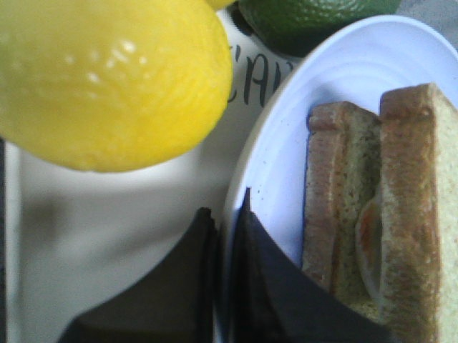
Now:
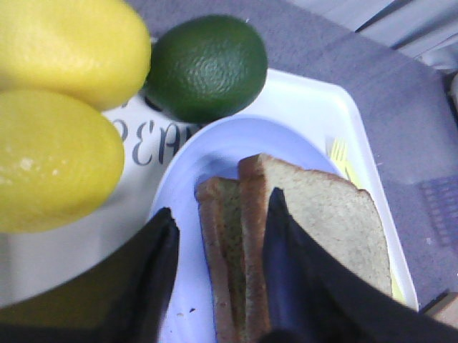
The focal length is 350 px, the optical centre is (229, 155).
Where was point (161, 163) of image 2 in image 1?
[246, 102]
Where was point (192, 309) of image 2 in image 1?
hidden
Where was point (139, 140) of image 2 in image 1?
hidden
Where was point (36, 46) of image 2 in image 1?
out of view
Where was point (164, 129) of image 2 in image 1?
[252, 60]
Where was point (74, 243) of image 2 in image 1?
[145, 191]
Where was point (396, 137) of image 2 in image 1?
out of view
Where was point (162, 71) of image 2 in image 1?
out of view
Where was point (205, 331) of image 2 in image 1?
hidden
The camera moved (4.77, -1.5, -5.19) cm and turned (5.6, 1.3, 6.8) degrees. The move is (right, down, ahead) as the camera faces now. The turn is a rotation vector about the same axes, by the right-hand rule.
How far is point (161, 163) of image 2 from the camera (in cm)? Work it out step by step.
Match in image 1: (246, 102)
Lens distortion: small
Without the rotation = (246, 102) rotated by (-5.6, -1.3, -6.8) degrees = (234, 135)
Parallax in x = 234 - 161 = 73 px
Pixels from centre = 234 - 229 = 5 px
Depth = (focal length * move right - pixels from centre * move ahead) / parallax = (350 * 4.77 - 5 * (-5.19)) / 73 = (1669.5 - (-25.95)) / 73 = 1695.45 / 73 = 23.2 cm
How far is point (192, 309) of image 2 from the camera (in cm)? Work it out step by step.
Match in image 1: hidden, so can't triangulate
Estimated depth: about 21.2 cm
